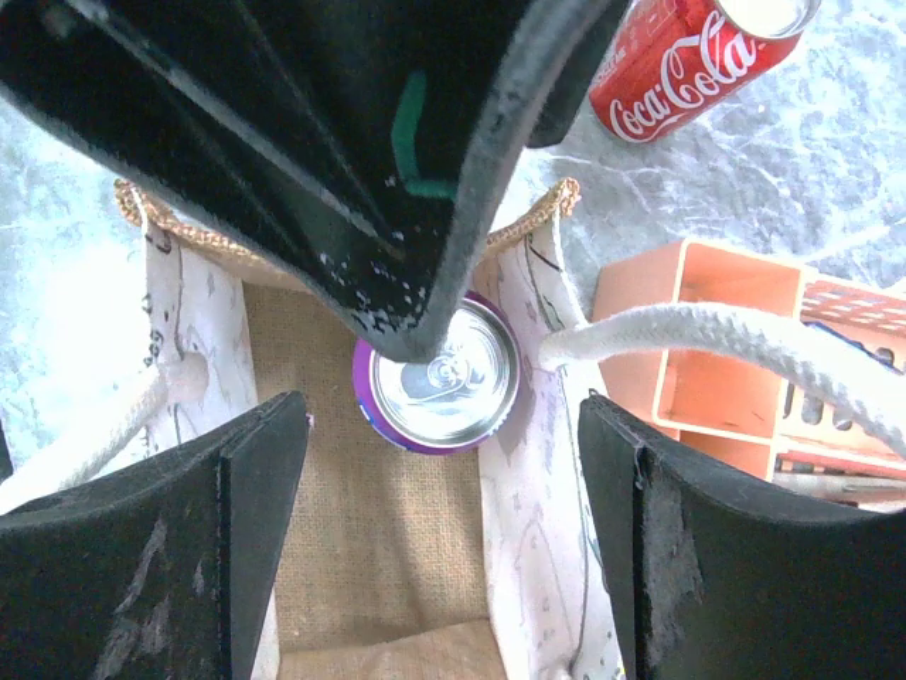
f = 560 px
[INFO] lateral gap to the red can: right by 0.099 metres
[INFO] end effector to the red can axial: 0.166 metres
